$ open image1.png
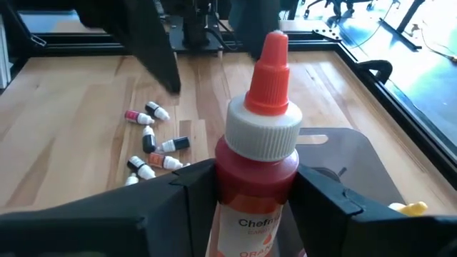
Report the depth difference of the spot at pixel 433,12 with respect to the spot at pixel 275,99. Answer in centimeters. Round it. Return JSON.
{"answer_cm": 300}
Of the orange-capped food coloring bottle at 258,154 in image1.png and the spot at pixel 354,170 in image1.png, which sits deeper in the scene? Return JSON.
{"answer": "spot at pixel 354,170 in image1.png"}
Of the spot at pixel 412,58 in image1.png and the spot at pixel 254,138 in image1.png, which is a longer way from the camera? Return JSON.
{"answer": "spot at pixel 412,58 in image1.png"}
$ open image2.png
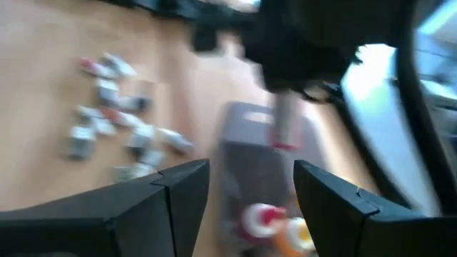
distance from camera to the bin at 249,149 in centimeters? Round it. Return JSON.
{"answer_cm": 37}
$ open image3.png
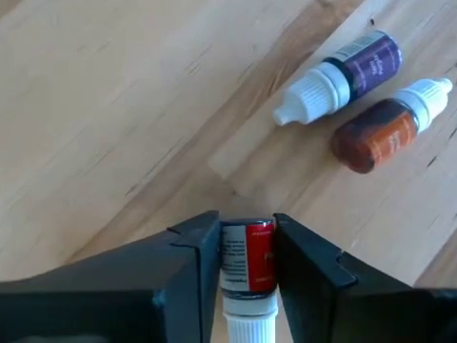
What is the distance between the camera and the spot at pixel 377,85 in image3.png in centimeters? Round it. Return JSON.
{"answer_cm": 11}
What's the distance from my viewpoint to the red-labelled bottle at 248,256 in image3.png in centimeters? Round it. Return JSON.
{"answer_cm": 9}
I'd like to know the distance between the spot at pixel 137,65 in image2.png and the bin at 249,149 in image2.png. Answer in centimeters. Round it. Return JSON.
{"answer_cm": 24}
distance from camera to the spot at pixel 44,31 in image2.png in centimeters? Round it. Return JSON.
{"answer_cm": 38}
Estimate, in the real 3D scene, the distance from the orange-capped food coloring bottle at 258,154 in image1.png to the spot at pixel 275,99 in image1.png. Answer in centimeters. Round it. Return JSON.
{"answer_cm": 2}
